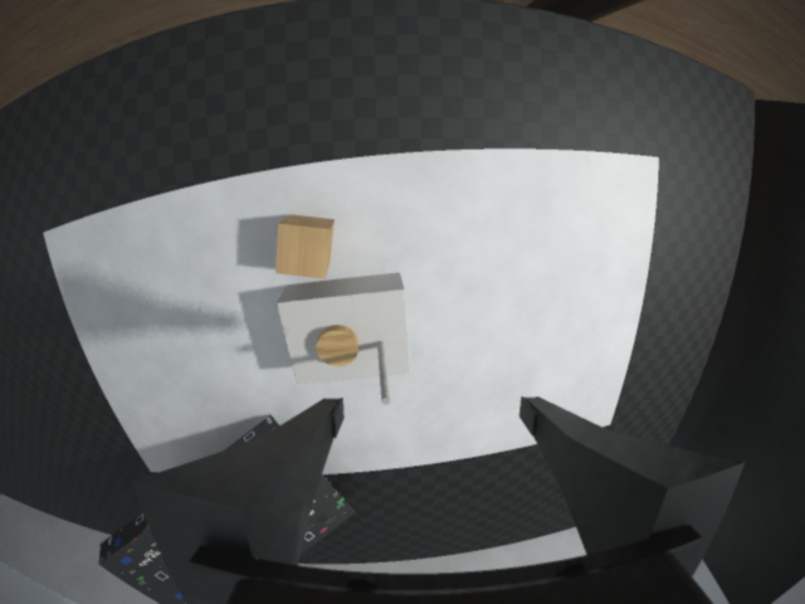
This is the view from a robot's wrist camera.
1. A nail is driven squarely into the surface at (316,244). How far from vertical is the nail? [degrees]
around 0°
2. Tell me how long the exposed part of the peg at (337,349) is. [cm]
around 0.8 cm
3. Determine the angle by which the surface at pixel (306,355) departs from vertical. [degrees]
around 90°
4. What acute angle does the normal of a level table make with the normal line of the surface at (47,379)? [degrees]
around 0°
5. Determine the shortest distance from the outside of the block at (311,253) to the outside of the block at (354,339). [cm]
around 1.2 cm
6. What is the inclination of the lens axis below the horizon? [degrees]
around 65°
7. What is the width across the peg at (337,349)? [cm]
around 2.8 cm
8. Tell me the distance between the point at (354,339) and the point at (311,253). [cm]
around 6.1 cm
